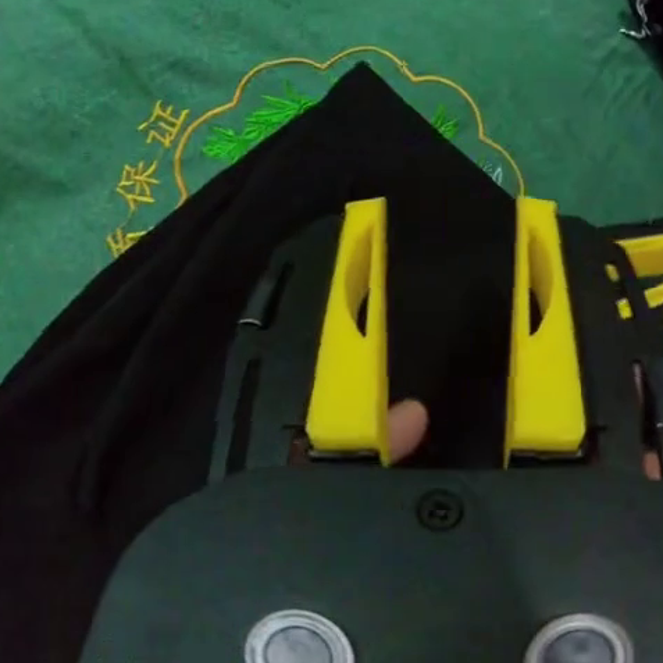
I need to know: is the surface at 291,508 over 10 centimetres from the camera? No
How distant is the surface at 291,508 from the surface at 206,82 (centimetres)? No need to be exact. Approximately 27 centimetres
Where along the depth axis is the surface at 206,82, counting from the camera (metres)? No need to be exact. Approximately 0.23 metres
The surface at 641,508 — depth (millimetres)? Approximately 45 millimetres
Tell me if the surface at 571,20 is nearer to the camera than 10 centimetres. No
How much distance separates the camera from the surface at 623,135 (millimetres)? Approximately 299 millimetres
